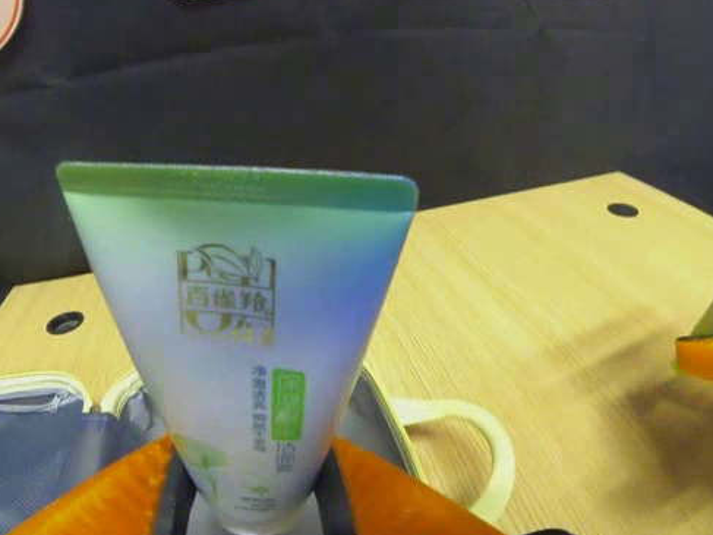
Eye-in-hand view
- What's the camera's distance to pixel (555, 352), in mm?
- 458 millimetres or so.
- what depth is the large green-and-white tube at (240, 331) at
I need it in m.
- Approximately 0.070 metres.
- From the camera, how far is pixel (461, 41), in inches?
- Depth: 23.1 inches.
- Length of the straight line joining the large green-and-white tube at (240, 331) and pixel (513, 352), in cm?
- Estimated: 44.1 centimetres.
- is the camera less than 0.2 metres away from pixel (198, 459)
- yes
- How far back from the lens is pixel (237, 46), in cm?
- I'd estimate 49.3 centimetres.
